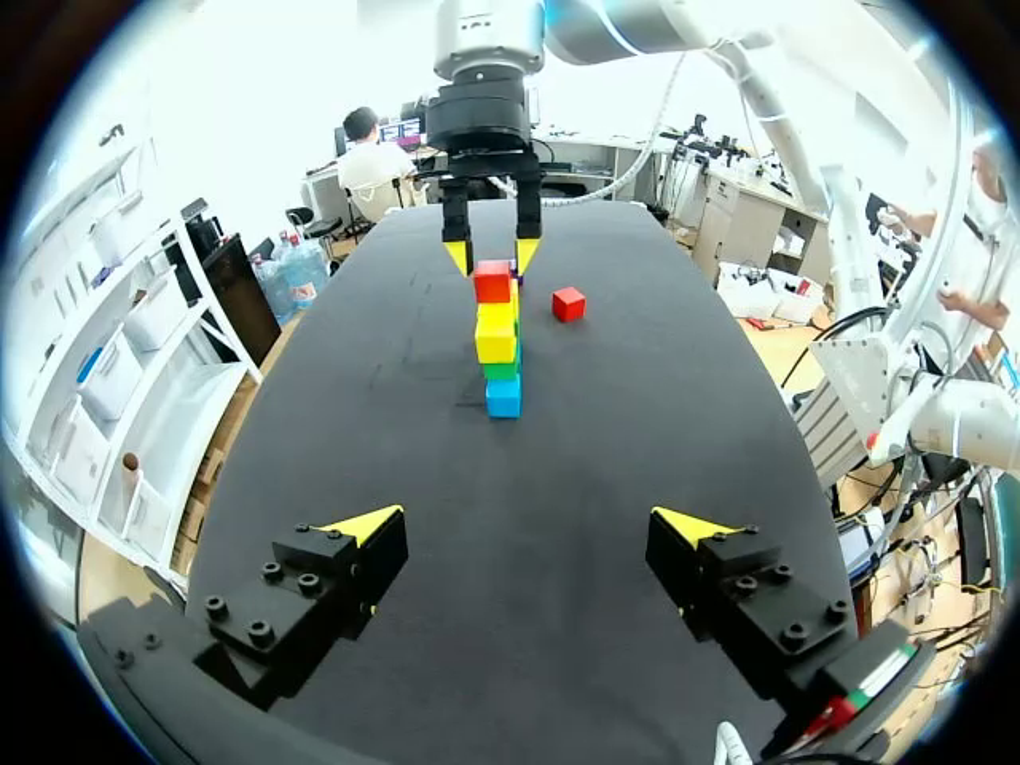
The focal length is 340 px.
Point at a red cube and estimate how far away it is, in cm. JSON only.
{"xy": [493, 284], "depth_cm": 28.5}
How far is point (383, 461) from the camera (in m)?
0.29
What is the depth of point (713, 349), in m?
0.39
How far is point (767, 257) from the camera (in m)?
1.68
